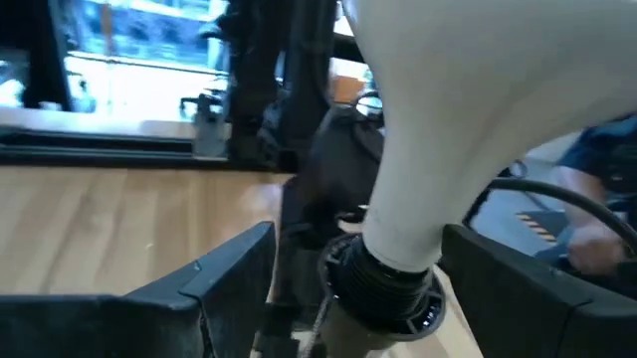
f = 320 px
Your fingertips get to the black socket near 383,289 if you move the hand 1.3 cm to the right, 2.3 cm down and 0.2 cm forward.
